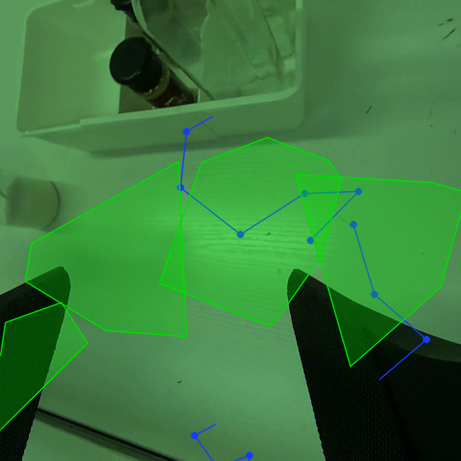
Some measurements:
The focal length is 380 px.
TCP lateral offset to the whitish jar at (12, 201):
197 mm to the left
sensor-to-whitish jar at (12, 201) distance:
420 mm
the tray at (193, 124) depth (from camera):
334 mm
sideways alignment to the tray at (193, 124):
6 mm to the right
